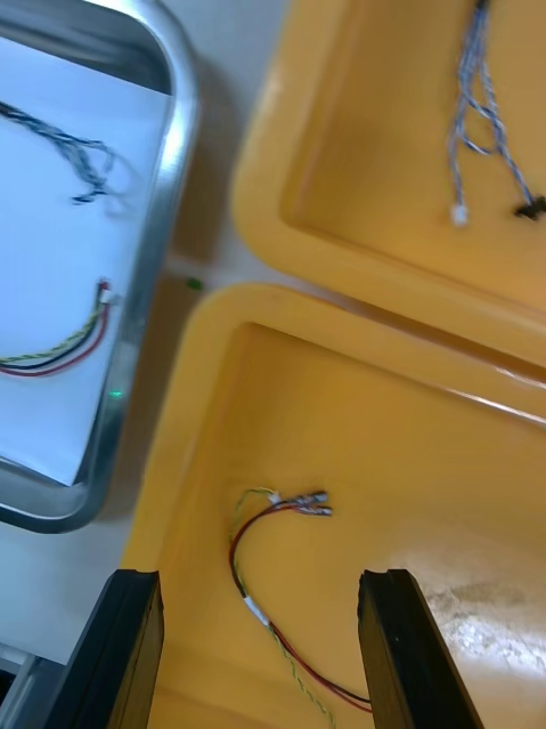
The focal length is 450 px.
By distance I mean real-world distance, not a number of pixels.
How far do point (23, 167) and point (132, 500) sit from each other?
7.39 inches

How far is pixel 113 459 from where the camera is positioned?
0.736 feet

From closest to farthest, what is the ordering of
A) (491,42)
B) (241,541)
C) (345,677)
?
(491,42), (241,541), (345,677)

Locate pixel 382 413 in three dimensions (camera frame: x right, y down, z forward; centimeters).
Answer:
(5.7, 2.6, 23.7)

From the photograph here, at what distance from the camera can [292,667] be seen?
0.932 ft

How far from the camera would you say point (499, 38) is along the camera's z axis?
0.188 meters

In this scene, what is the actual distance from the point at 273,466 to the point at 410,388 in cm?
8.5

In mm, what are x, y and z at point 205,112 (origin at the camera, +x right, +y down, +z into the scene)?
(-31, -117, 206)

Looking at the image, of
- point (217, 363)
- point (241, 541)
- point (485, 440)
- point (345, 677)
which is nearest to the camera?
point (217, 363)

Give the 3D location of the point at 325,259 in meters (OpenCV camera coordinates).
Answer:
(0.018, -0.036, 0.156)

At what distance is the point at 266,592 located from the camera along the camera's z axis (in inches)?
10.66

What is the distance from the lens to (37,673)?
0.983 feet

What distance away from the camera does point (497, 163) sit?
0.660 ft

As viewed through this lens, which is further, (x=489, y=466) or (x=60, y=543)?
(x=60, y=543)

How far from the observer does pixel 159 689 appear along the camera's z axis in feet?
0.970

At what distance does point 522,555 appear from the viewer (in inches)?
9.93

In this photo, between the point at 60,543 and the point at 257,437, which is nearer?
the point at 257,437

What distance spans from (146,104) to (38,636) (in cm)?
33.3

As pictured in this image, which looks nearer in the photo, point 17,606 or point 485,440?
point 485,440

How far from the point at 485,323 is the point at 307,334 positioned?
0.063 meters

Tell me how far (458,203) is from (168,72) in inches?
5.42

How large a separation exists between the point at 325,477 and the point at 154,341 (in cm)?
11.8

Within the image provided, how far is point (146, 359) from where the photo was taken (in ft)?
0.789
